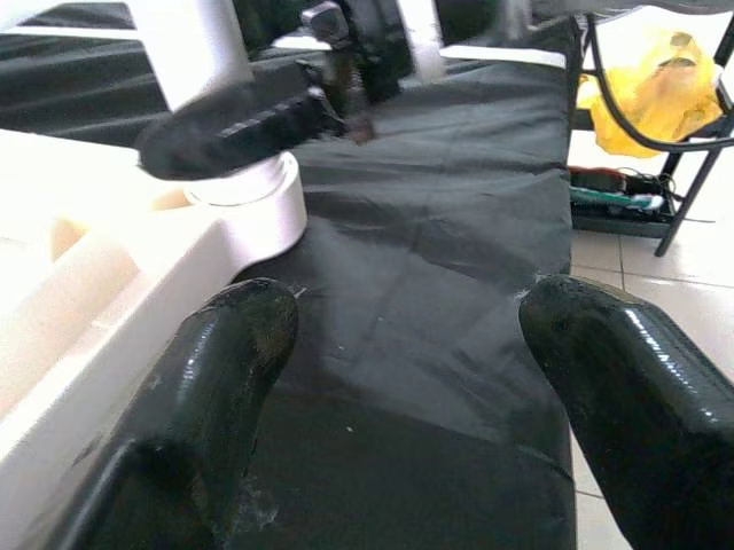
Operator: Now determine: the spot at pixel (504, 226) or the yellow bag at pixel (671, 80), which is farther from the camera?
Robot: The more distant is the yellow bag at pixel (671, 80).
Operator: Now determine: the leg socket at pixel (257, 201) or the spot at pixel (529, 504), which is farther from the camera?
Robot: The more distant is the leg socket at pixel (257, 201).
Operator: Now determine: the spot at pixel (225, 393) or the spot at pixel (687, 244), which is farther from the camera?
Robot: The more distant is the spot at pixel (687, 244).
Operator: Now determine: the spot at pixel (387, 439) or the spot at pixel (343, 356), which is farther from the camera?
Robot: The more distant is the spot at pixel (343, 356).
